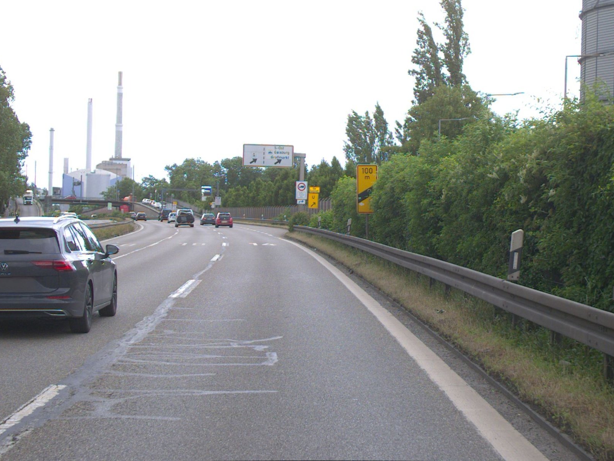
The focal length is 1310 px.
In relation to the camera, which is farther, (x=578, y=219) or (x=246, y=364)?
(x=578, y=219)

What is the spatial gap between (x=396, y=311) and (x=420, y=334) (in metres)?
3.74

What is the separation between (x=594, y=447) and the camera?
7.92m

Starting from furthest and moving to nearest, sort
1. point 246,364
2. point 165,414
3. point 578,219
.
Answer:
point 578,219, point 246,364, point 165,414

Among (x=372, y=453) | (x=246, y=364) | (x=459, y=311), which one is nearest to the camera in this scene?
(x=372, y=453)

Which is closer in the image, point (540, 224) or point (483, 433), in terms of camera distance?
point (483, 433)

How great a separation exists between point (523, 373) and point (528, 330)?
2.49 m

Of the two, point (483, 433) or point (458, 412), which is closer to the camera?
point (483, 433)

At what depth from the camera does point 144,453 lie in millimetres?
8301

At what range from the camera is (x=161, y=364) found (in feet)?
43.3

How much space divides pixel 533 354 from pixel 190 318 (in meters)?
7.61

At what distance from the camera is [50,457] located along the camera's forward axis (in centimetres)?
807

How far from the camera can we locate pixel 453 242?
24.6 m

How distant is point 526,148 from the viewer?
17809 millimetres

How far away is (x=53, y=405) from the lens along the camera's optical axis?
10385 millimetres

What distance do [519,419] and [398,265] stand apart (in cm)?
1968

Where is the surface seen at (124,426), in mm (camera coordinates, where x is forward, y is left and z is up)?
(9434, 1310, -1393)

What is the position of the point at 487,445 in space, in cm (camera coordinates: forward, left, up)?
(876, -120, -142)

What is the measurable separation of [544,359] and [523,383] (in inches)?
53.7

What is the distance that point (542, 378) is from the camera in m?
10.7

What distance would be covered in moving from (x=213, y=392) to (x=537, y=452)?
11.6 feet

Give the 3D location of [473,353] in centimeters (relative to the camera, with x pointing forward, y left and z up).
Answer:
(1351, -171, -125)

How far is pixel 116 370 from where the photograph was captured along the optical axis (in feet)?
41.9
